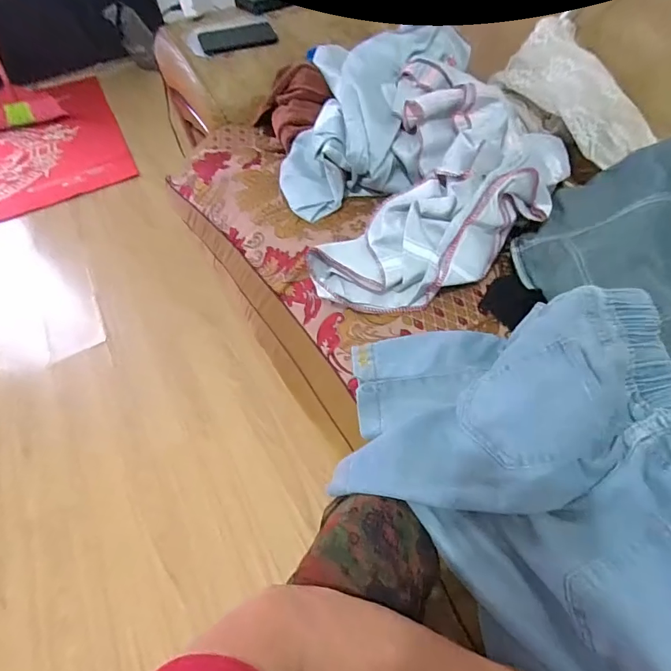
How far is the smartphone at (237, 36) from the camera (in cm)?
91.0
